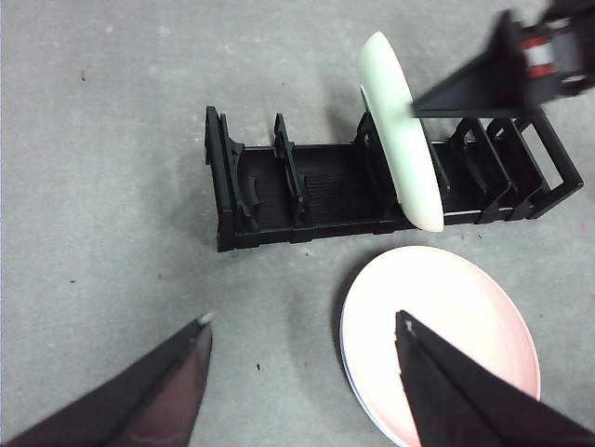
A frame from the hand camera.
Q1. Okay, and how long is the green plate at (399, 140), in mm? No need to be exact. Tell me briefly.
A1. close to 175 mm

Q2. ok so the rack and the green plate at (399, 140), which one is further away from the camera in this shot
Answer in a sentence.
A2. The more distant is the rack.

